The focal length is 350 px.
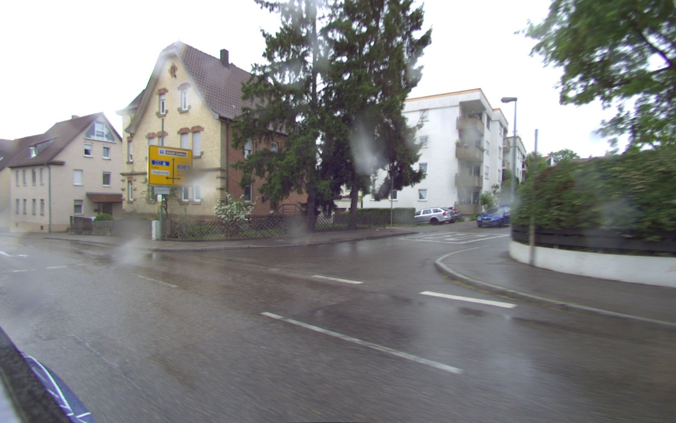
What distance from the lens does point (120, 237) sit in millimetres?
23605

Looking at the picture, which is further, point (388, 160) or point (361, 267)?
point (388, 160)

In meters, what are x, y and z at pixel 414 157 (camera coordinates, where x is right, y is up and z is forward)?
(4.74, 2.96, 20.25)

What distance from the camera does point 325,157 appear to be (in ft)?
58.5

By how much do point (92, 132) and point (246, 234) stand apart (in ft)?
115

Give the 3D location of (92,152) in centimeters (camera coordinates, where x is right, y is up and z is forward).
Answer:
(-2562, 600, 3742)

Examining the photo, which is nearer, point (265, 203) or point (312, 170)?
point (312, 170)

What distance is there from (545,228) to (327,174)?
1411cm

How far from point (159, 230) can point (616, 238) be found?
66.2ft

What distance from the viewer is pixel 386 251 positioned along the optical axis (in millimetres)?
13154

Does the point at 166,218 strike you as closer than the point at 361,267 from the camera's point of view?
No

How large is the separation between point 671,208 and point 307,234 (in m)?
14.1

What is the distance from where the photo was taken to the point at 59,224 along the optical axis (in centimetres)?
3487

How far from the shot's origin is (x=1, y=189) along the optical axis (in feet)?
136

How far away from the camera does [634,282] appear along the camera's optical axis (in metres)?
6.19

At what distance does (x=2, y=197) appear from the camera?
136 ft

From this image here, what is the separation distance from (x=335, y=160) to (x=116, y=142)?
3303 cm

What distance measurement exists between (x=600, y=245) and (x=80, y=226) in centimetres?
3454

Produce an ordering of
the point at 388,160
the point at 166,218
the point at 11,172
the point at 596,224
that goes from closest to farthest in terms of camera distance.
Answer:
the point at 596,224
the point at 388,160
the point at 166,218
the point at 11,172

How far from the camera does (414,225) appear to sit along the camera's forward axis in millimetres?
28655

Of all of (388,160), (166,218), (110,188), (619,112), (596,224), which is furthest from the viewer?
(110,188)

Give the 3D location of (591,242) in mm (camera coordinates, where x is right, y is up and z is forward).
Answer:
(5069, -616, 6885)

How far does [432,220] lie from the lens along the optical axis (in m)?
28.7
